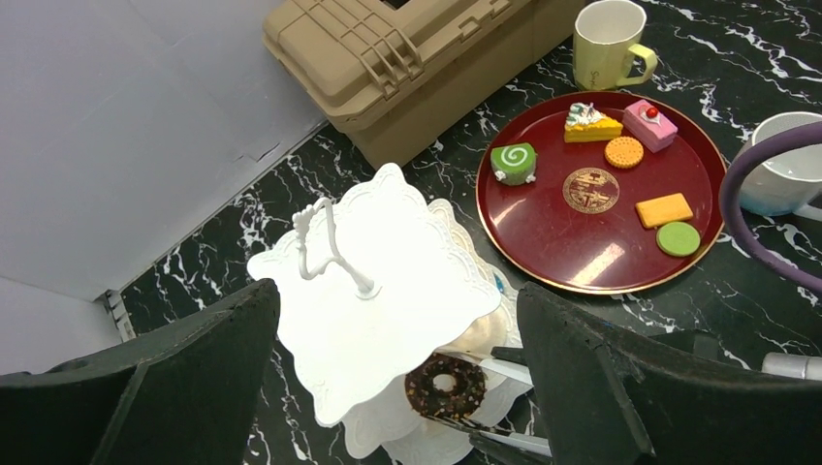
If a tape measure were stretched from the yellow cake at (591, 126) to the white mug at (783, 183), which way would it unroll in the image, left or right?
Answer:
right
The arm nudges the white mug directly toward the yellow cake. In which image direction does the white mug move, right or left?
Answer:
left
